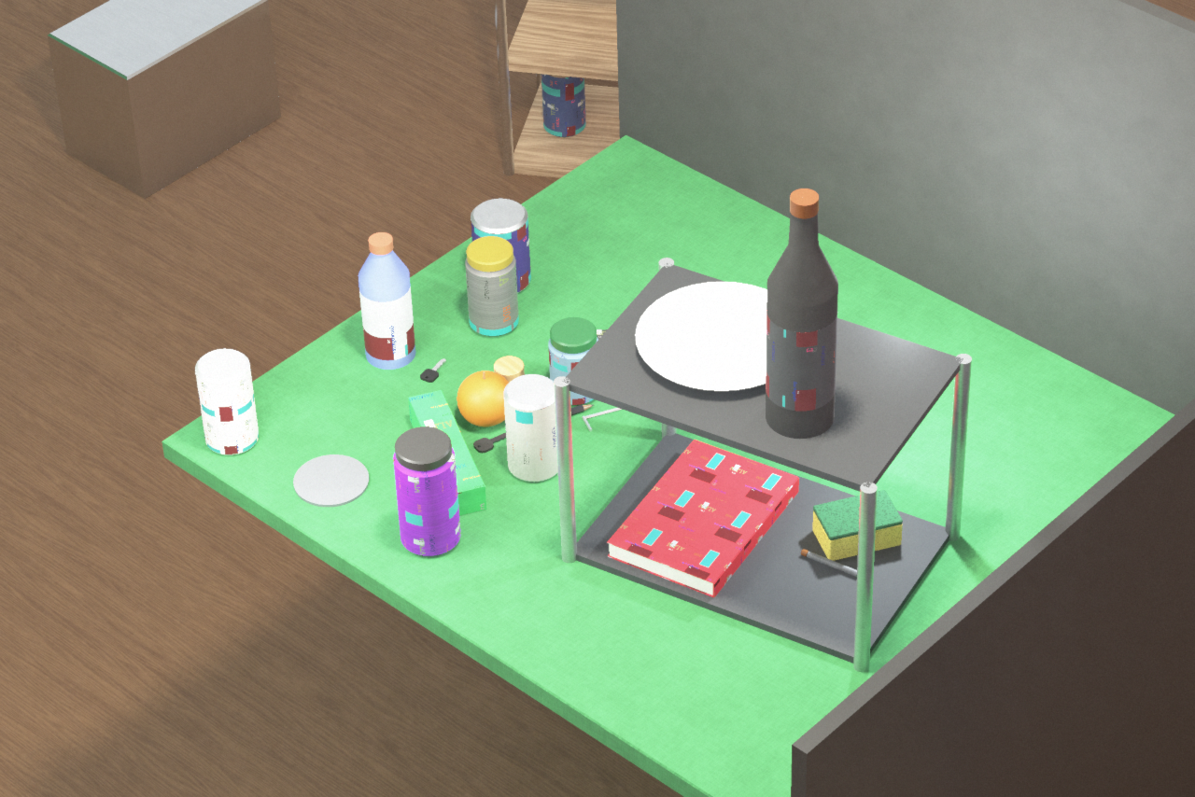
[request] how far is the spot at <563, 369> from the jar at <427, 491> in real life
[reply] 32 cm
[request] From where this photo was taken, how far away is the jar at <427, 491>?
[reply] 359 cm
[request] Distance of the bottle at <386, 306> from the lens?
[reply] 386 cm
[request] In this picture, how far from the camera is the can at <530, 427>?
[reply] 369 cm
[request] Where along the depth axis is the key at <431, 373>, counting from the camera?
[reply] 391 cm
